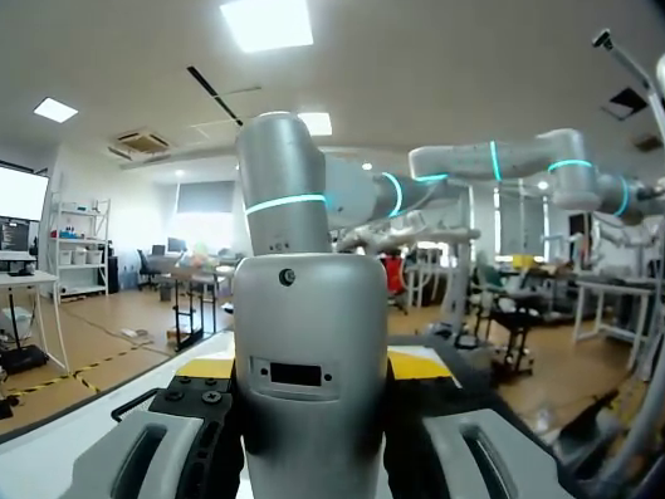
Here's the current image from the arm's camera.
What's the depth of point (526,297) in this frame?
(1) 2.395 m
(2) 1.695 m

2

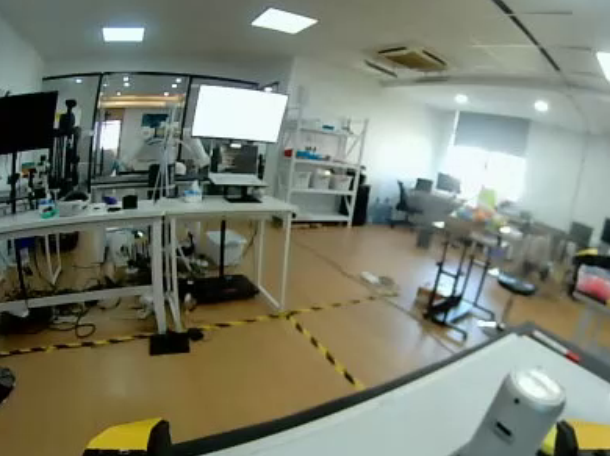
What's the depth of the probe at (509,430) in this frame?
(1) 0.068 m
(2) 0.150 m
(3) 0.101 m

2

